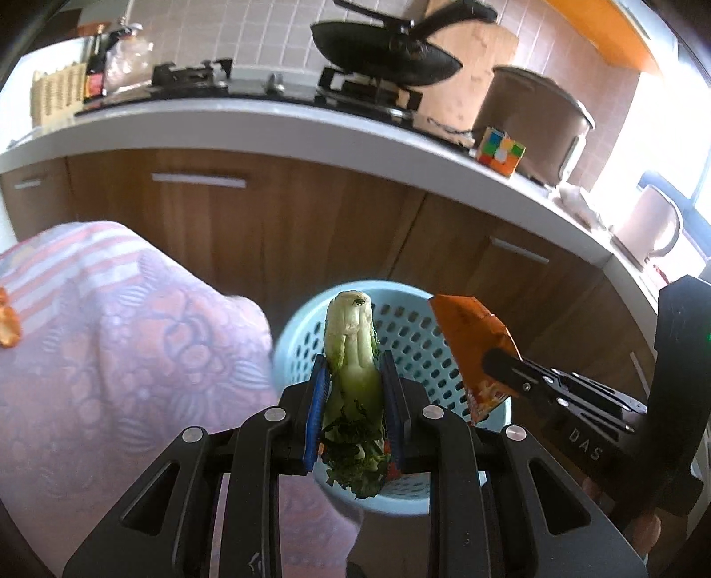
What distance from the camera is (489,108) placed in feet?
1.505

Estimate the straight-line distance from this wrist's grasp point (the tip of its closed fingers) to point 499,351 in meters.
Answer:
0.098

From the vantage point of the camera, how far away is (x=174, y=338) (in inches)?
6.68

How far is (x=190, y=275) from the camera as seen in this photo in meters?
0.219

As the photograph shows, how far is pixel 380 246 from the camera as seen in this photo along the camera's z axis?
39.4cm

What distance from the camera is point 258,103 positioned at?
265mm

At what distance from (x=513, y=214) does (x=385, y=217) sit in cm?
18.8

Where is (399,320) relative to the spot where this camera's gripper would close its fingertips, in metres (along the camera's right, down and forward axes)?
(0.062, 0.001, 0.251)

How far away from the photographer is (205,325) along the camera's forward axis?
18.8cm

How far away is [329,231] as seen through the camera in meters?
0.373

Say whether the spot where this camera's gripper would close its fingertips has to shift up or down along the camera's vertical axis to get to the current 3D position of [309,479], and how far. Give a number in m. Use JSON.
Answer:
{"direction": "down", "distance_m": 0.085}

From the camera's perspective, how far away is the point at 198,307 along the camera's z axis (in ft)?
0.643

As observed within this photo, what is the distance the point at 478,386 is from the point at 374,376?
0.101 m

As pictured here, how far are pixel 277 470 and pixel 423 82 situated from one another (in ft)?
1.893

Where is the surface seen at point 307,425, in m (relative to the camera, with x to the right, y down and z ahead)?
(-0.014, 0.039, 0.075)

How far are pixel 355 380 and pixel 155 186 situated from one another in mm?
387

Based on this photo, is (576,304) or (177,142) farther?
(576,304)

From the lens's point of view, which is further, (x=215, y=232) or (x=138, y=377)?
(x=215, y=232)

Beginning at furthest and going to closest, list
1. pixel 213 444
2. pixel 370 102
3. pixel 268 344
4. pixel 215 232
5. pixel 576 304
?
pixel 576 304 > pixel 370 102 > pixel 215 232 > pixel 268 344 > pixel 213 444

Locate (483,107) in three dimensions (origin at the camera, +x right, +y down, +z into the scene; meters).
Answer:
(0.298, -0.436, 0.475)

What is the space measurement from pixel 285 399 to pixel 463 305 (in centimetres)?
13.6

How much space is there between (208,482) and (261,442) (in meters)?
0.022

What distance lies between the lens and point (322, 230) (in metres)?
0.371

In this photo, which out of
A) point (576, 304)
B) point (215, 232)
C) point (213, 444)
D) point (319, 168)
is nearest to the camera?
point (213, 444)

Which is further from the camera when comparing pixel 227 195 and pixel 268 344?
pixel 227 195

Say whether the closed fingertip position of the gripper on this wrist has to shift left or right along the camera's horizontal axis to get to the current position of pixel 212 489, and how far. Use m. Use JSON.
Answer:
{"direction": "left", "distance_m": 0.041}

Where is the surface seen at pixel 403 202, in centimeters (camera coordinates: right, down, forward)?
(6.3, -12.1, 34.3)
